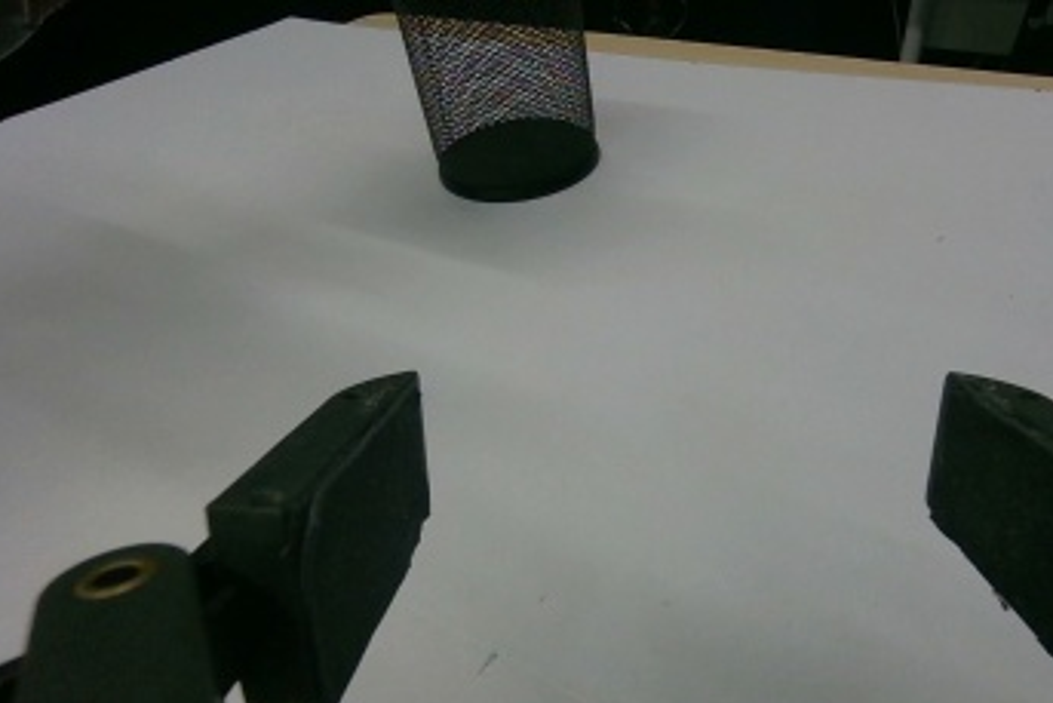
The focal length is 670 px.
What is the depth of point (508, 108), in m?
0.289
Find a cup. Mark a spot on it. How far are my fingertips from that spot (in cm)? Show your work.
Where the fingertips would meet: pixel (674, 406), depth ~ 11.2 cm
Cup: pixel (495, 50), depth ~ 27.2 cm
Ahead = object depth - fingertip depth = 27.2 - 11.2 = 16.0 cm
Right of the fingertips ~ -6.0 cm
Down from the fingertips ~ -13.6 cm
Distance = sqrt(ahead**2 + right**2 + down**2) = sqrt(16.0**2 + (-6.0)**2 + (-13.6)**2) = 21.8 cm
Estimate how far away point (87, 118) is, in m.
0.443
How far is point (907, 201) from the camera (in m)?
0.290
